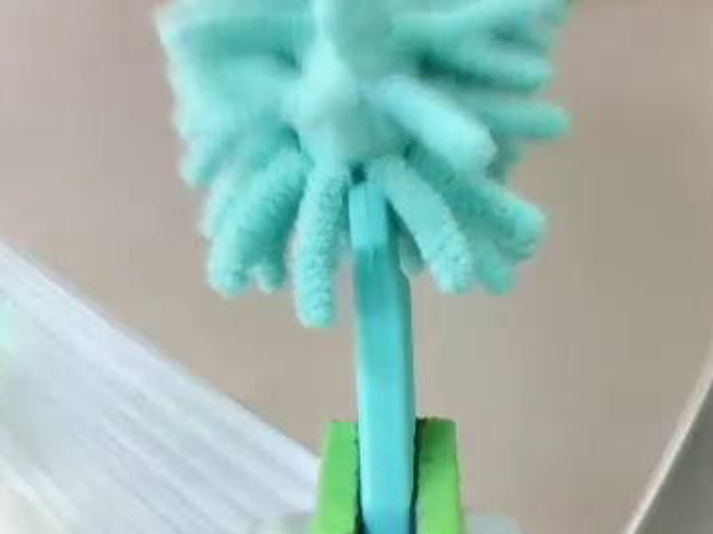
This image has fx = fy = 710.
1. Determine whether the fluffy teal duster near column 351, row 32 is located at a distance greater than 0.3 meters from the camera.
no
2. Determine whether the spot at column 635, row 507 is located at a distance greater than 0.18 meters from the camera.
yes
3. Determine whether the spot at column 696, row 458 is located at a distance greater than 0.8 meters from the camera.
yes
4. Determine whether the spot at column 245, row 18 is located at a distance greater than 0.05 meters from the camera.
yes
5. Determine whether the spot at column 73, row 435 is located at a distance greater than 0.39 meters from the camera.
yes
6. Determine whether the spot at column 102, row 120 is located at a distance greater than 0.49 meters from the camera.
yes
